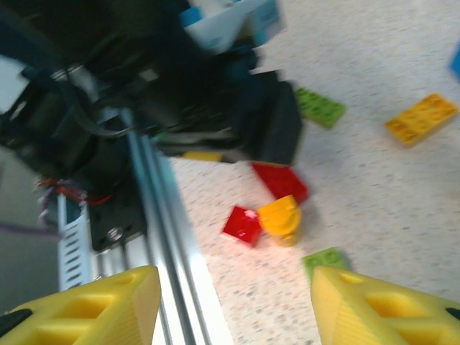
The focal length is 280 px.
If a horizontal line sweeps up the photo from its bottom edge, which would it touch first, the yellow cylinder at column 280, row 217 or the green lego at column 318, row 108?

the yellow cylinder

In a left-right mirrored copy of this photo, which side shows the green lego at column 318, row 108, right or left?

left

Is the horizontal gap from the green lego at column 318, row 108 to the right edge bigger than half the image width?

no

